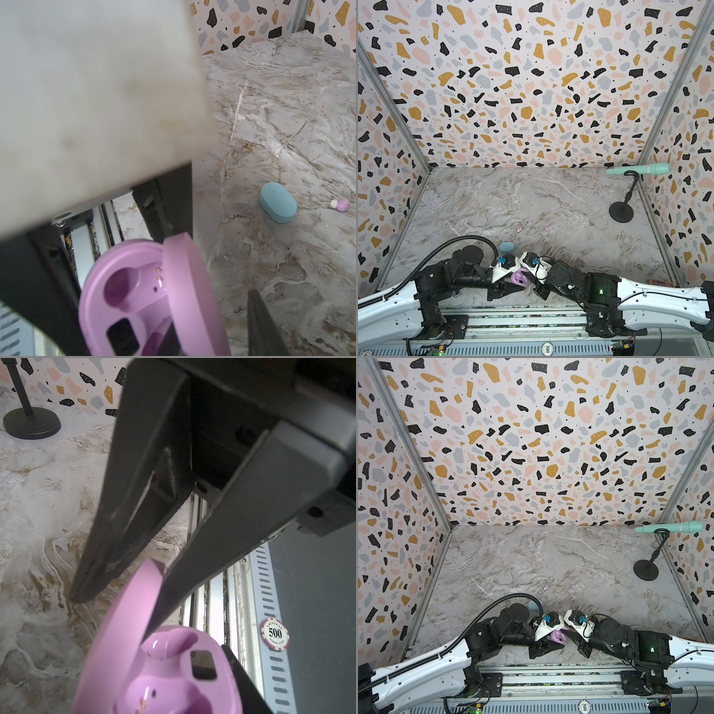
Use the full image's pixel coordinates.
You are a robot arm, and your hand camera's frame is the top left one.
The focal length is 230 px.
Which lies at a shorter distance from the camera: the spot at <324, 140> or the raised lid at <198, 289>?
The raised lid at <198, 289>

I need to know: is the spot at <250, 249> nearer the camera than the spot at <343, 102> is? Return a boolean.
True

For this image, determine the depth of the spot at <294, 47>.
61.0 cm

Estimate the distance between the camera and the spot at <22, 345>.
27.6 cm

If you measured straight from the spot at <341, 130> to the raised lid at <198, 289> with a ruler, what would you get?
48.2 cm

Estimate depth: the spot at <232, 343>.
24.4 cm

what is distance of the spot at <341, 130> to the camera
40.5 cm

What's the as-the-crow-flies distance from the spot at <324, 140> to the spot at <294, 47>?
36.9 cm

